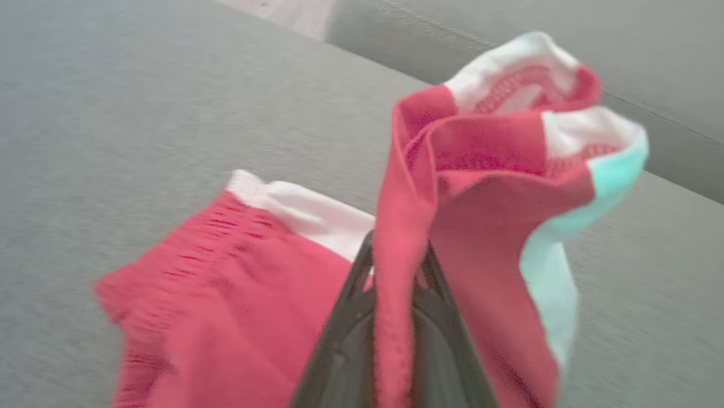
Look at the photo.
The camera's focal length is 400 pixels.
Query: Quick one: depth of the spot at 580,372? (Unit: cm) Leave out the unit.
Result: 18.7
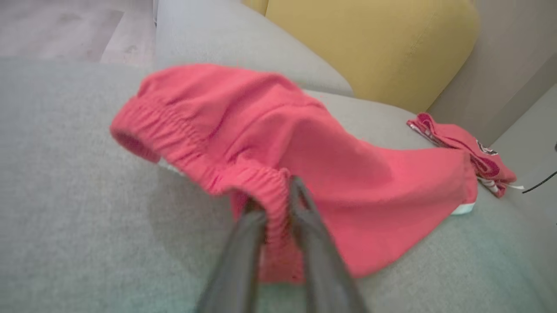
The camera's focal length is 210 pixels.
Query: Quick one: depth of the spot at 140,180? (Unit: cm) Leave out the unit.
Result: 13.5
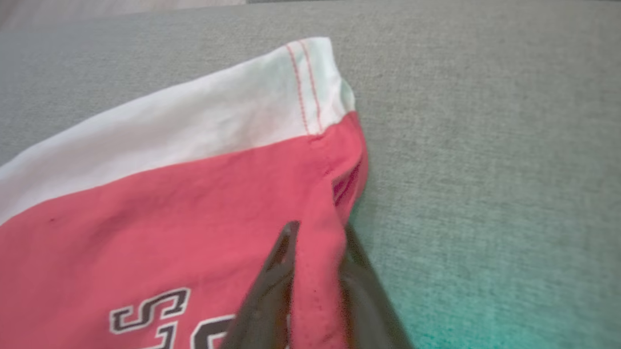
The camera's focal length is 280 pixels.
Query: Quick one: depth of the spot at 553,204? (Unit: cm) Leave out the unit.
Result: 8.3
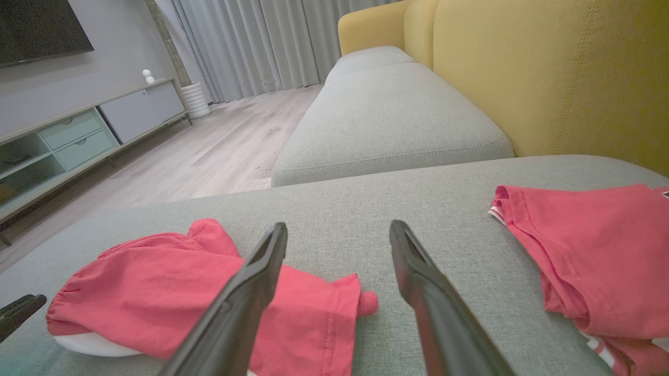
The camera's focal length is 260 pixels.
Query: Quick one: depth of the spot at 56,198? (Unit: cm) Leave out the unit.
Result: 177.1
